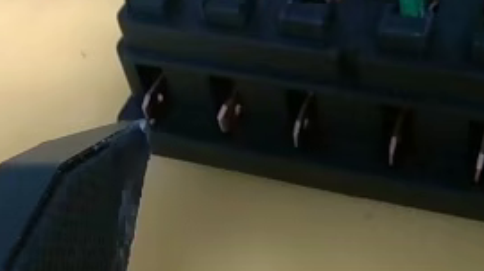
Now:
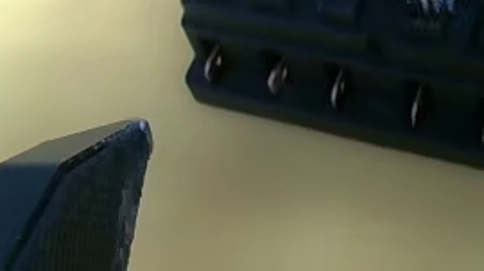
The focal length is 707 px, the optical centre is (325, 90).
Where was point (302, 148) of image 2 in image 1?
[263, 204]
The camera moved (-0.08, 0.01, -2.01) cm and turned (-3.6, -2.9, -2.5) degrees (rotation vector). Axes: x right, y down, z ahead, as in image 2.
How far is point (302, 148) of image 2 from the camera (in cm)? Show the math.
Same point in image 1: (263, 204)
Lens distortion: small
Corrected for the turn = (263, 204) rotated by (3.6, 2.9, 2.5) degrees = (295, 157)
Disparity in y = 157 - 148 = 9 px, too small to triangulate
Estimated depth ≈ 15.9 cm
